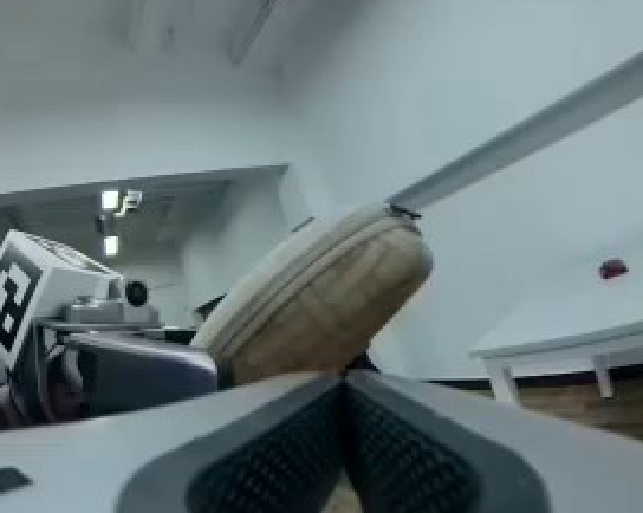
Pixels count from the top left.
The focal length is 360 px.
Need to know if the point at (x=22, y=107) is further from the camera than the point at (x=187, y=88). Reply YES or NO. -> NO.
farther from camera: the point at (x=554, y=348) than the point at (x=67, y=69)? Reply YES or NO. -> NO.
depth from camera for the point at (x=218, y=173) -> 8.0 feet.
